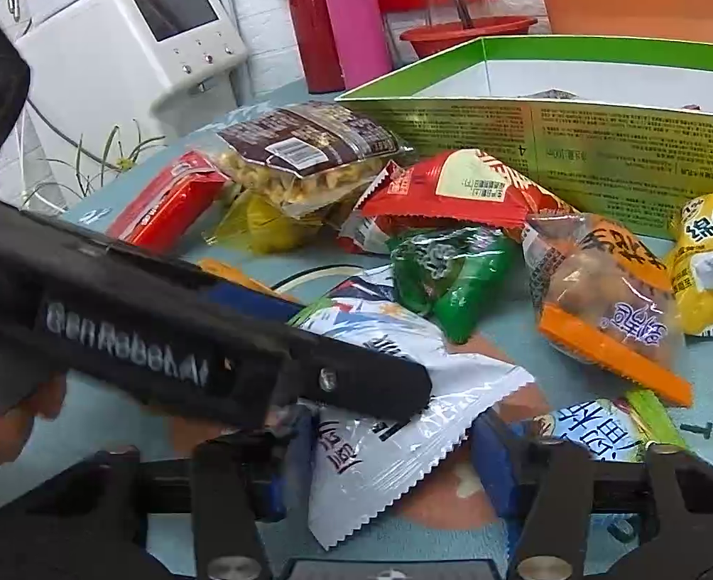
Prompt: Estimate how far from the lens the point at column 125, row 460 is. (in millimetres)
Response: 82 millimetres

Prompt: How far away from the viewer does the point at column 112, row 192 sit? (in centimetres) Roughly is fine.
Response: 56 centimetres

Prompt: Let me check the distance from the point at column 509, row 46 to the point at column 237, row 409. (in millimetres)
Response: 435 millimetres

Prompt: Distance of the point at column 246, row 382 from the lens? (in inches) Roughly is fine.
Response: 4 inches

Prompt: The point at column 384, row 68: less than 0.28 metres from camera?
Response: no

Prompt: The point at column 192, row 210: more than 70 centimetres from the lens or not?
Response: no

